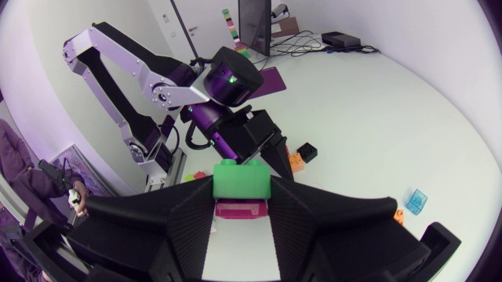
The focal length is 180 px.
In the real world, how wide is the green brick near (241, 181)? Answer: 0.7 inches.
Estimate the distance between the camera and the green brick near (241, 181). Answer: 3.7 inches.
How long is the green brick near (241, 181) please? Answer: 1.2 inches.
